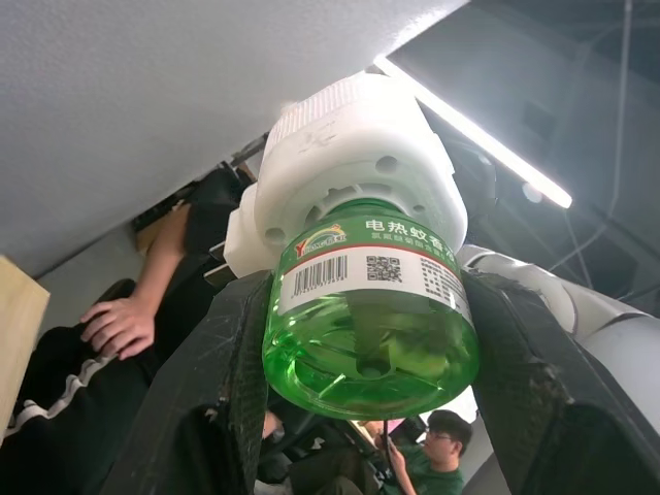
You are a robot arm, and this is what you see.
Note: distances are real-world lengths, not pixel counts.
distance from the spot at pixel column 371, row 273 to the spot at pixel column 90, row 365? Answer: 788 millimetres.
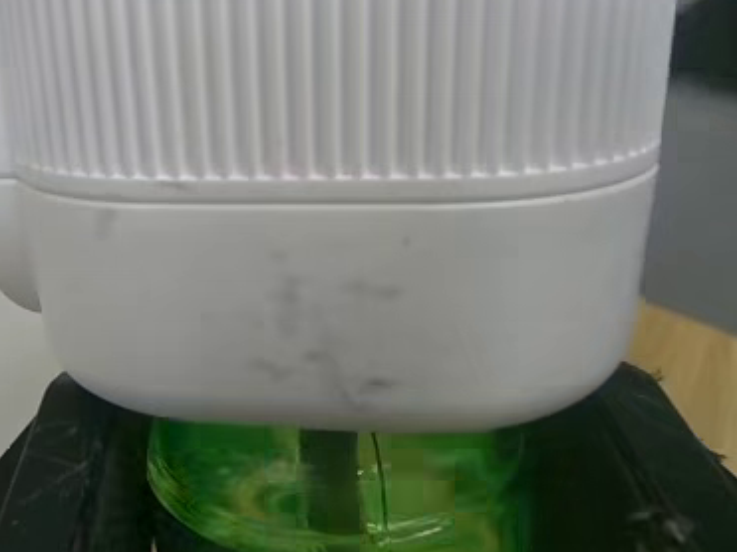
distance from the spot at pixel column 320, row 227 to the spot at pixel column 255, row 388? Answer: 14 millimetres.
